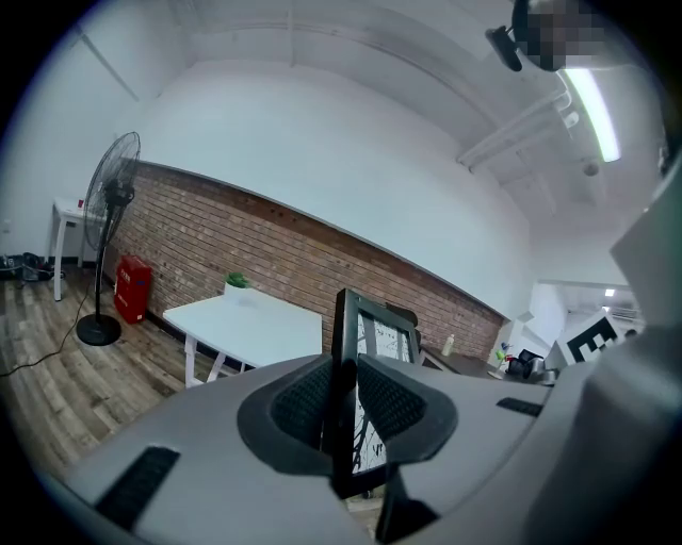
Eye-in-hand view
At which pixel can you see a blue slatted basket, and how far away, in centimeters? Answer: This photo doesn't show any blue slatted basket.
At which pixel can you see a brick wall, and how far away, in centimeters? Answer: (x=266, y=250), 117.4 cm
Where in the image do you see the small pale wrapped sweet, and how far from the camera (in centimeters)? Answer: I can't see the small pale wrapped sweet here.
